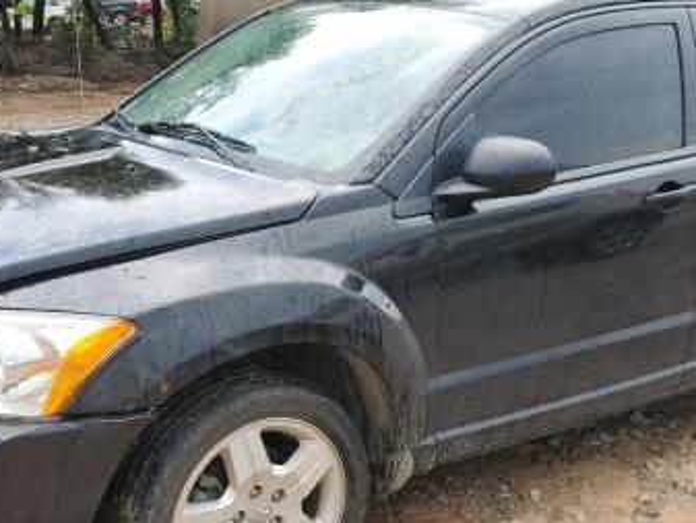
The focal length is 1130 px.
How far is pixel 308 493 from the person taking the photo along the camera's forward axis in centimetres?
302

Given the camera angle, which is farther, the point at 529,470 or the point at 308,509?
the point at 529,470

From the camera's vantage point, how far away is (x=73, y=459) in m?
2.58

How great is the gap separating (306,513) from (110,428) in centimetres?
71

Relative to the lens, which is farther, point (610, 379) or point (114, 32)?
point (114, 32)

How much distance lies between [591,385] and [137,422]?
1.66 metres

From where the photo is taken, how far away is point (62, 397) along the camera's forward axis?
2551 millimetres

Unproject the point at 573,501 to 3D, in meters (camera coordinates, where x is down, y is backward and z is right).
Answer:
(0.84, -3.91, 0.79)

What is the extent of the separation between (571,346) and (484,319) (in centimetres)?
41

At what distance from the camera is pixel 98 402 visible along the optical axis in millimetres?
2582

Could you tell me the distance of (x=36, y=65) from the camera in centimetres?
2128

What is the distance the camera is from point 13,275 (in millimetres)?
2624

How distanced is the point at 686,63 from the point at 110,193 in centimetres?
203

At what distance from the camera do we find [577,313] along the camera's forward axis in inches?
140

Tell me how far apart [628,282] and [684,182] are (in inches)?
15.4

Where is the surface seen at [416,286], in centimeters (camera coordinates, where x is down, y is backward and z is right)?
(7, -314, 19)

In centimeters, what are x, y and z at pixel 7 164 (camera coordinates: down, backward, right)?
(-29, -340, -102)

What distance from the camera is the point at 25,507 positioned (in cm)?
257

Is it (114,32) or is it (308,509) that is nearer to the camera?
(308,509)

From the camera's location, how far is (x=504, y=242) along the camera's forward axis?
10.9 feet

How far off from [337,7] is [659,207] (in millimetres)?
1349

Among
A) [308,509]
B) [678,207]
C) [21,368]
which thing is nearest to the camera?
[21,368]

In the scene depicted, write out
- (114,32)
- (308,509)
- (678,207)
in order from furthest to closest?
(114,32) > (678,207) > (308,509)
